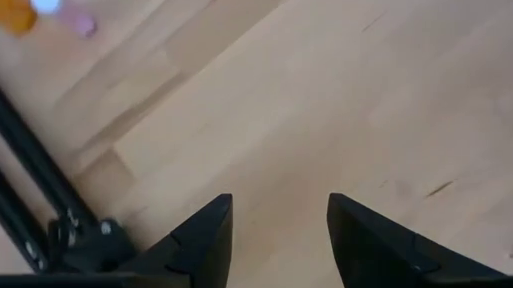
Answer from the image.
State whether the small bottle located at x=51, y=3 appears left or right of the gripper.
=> left
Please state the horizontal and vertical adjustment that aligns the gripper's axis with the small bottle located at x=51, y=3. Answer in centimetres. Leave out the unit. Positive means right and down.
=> -18.5, -8.5
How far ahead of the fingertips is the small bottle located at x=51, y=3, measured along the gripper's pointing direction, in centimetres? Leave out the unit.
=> 21.5
